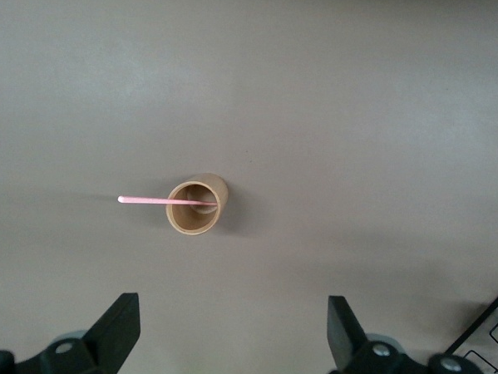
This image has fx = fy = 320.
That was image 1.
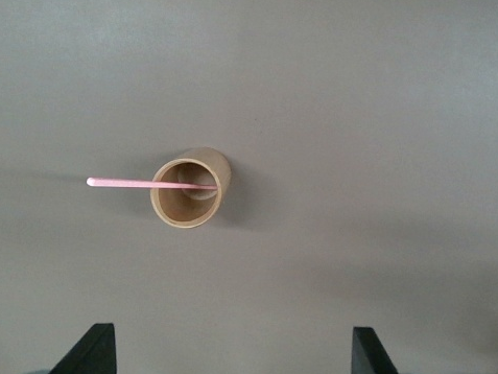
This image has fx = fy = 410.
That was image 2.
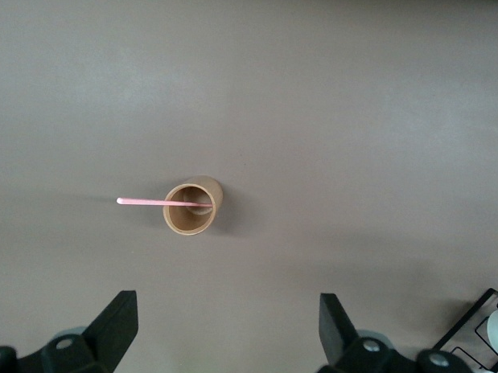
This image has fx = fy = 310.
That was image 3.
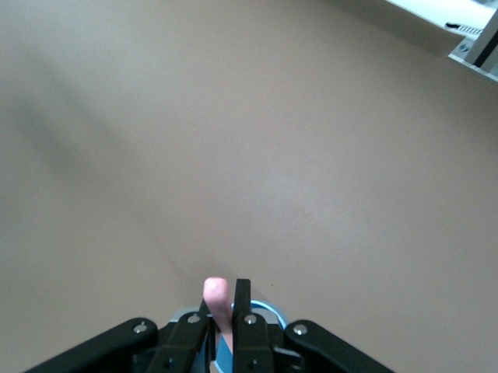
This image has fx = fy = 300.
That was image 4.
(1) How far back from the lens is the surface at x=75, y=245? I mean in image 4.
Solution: 471 millimetres.
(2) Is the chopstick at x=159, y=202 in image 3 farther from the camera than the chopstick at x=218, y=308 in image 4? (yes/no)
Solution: Yes.
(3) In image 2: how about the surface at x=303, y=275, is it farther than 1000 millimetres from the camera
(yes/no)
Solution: No.
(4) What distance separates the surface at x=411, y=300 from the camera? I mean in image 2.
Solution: 610 millimetres.
